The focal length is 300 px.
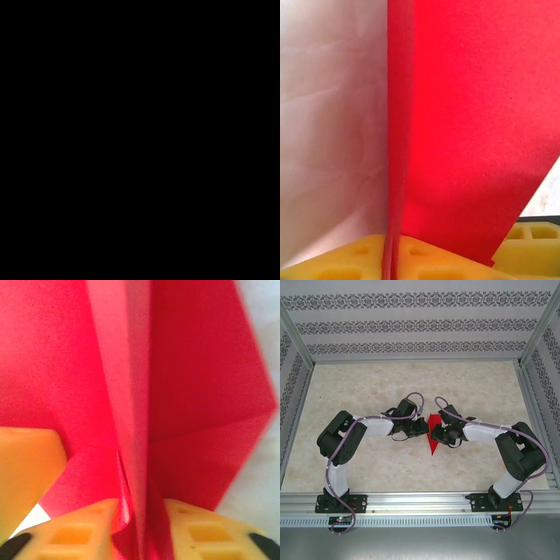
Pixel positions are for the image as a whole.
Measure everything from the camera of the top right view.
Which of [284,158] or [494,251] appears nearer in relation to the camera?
[284,158]

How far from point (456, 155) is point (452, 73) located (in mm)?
27

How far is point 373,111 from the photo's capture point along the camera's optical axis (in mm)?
105

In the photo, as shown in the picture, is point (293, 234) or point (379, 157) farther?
point (379, 157)

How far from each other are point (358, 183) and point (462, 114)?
43 millimetres

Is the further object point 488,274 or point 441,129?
point 441,129

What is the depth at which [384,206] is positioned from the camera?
0.391 ft

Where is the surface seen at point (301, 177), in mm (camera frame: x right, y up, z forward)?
(-36, -11, 88)

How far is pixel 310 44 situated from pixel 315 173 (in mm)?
39

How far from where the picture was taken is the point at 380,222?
11.9 centimetres

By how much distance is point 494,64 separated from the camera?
0.302 feet

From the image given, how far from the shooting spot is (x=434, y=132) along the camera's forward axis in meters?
0.099

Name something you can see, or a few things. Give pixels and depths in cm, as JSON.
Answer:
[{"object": "bright red folded paper dart", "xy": [485, 90], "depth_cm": 9.4}]

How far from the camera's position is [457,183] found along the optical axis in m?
0.105

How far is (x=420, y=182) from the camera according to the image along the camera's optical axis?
10.5cm

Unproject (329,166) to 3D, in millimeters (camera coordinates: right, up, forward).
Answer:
(-29, -9, 95)

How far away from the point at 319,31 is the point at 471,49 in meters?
0.044

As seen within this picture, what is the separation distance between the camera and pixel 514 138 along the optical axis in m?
0.100
